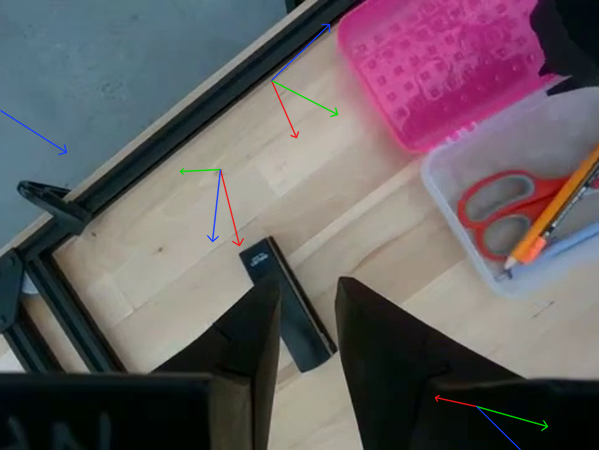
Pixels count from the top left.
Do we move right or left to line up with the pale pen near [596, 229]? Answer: right
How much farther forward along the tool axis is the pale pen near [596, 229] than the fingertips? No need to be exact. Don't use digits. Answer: twenty-three centimetres
